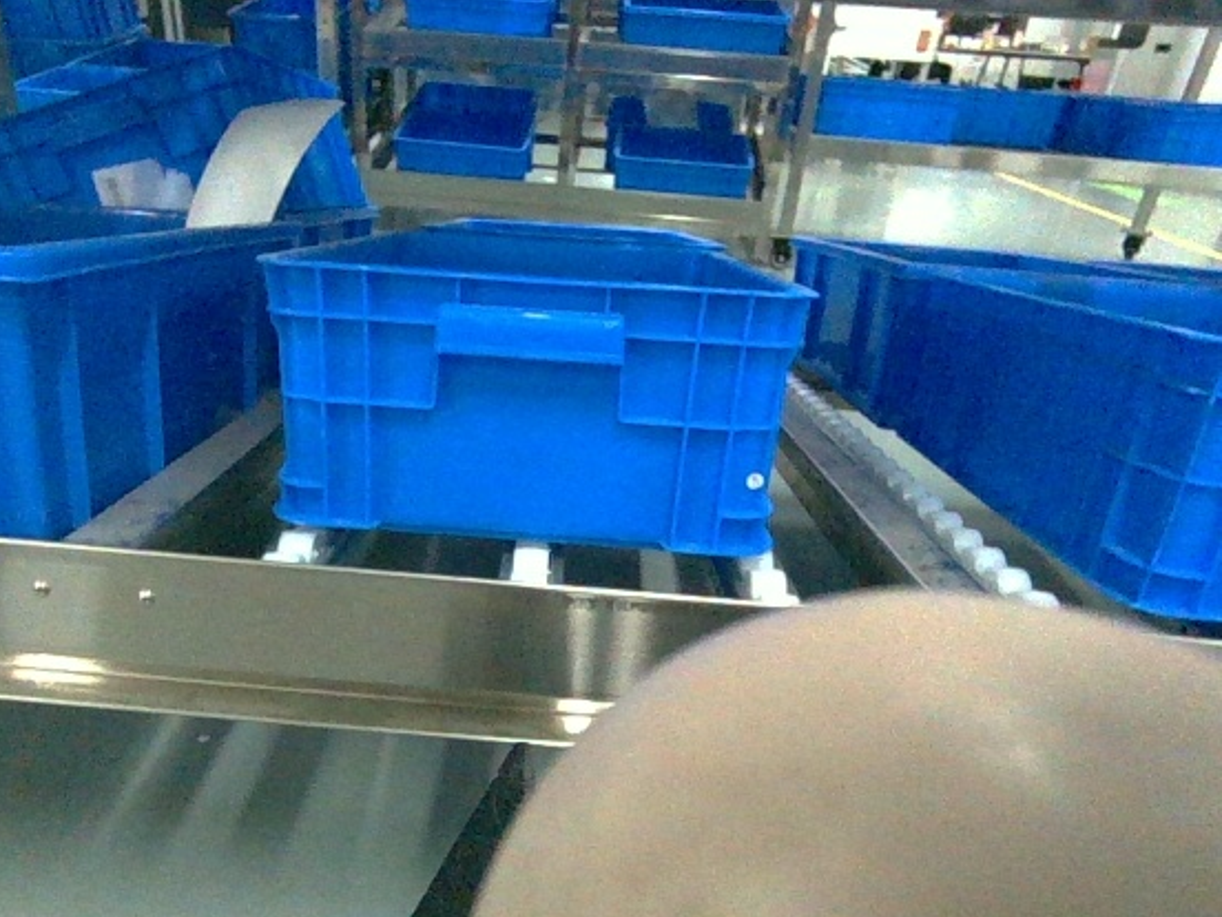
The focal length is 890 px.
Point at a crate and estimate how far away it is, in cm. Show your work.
Pixel: (496, 379)
Edges: (281, 363), (782, 399)
Size in pixels = √((782 − 281)² + (399 − 363)²) = 502 px
True size ≈ 28.9 cm
Distance = focal length × true size / size in pixels = 890 × 28.9 / 502 = 51.2 cm
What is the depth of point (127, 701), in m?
0.48
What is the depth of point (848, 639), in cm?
7.7
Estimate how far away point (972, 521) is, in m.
0.73
